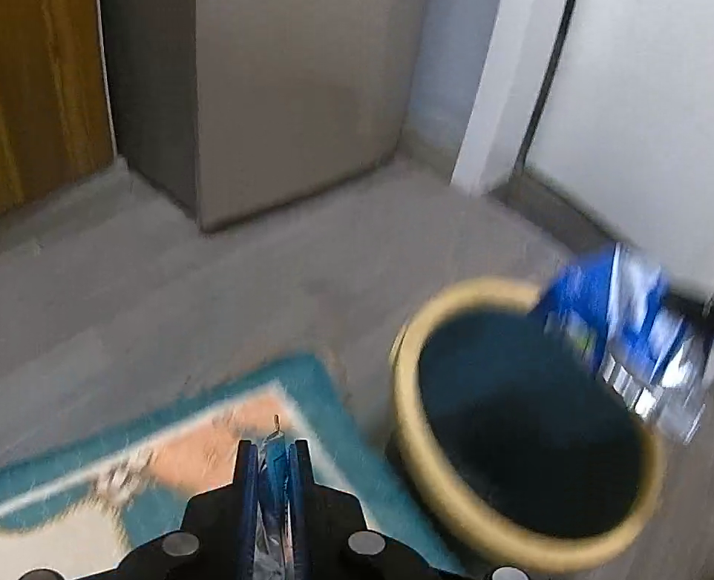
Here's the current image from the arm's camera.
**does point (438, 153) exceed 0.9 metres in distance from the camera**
yes

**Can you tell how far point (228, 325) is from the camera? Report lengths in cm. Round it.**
66 centimetres or so.

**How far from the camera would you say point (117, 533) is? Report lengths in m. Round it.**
Close to 0.22 metres.

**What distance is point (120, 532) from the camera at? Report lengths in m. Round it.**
Roughly 0.23 metres from the viewpoint.

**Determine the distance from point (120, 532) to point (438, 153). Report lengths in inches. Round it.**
It's about 43 inches.

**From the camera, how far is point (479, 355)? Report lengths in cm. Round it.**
Its depth is about 44 centimetres.

